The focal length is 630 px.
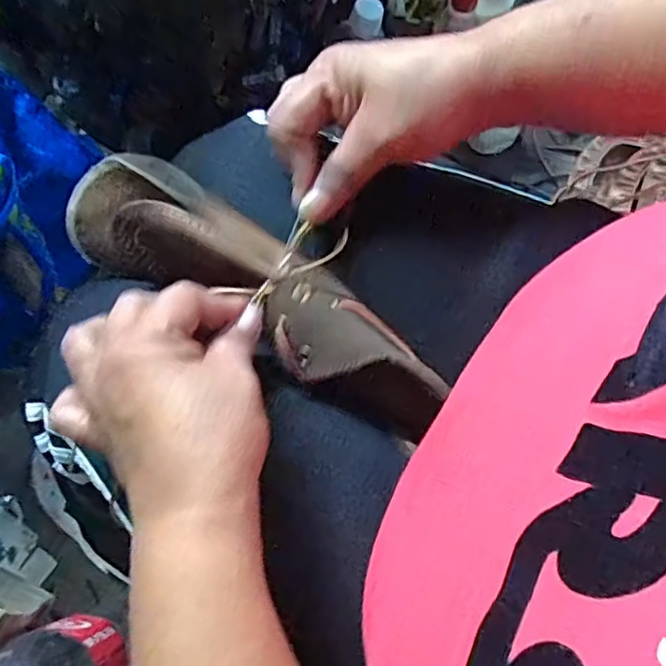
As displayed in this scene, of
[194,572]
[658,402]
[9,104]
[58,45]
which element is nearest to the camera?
[658,402]

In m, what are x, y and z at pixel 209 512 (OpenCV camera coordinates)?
(-0.046, 0.066, 0.233)

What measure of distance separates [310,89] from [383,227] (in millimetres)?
80

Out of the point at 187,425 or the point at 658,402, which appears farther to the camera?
the point at 187,425

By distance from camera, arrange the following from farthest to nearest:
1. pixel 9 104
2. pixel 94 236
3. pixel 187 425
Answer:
pixel 9 104 > pixel 94 236 > pixel 187 425

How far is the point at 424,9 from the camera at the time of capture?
0.730 meters

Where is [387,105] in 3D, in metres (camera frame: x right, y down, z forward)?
(0.025, -0.104, 0.287)

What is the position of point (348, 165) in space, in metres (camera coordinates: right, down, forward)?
(0.008, -0.082, 0.308)

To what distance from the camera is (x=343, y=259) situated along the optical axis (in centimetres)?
33.9

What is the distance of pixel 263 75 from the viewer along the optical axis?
2.624ft

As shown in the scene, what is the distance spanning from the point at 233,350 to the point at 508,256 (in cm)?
15.5

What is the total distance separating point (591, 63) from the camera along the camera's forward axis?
0.930 ft

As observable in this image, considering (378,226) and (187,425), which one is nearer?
(187,425)

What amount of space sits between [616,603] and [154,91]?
79.1cm

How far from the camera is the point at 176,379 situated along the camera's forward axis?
25.4cm

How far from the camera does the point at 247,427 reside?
0.258 metres

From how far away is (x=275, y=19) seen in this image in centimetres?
79.2

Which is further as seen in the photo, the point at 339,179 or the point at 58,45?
the point at 58,45

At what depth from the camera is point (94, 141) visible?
83.0cm

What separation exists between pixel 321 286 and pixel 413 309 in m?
0.054

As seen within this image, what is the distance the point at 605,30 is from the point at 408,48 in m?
0.087

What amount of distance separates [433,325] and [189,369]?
14.1 cm

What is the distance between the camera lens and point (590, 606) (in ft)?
0.474
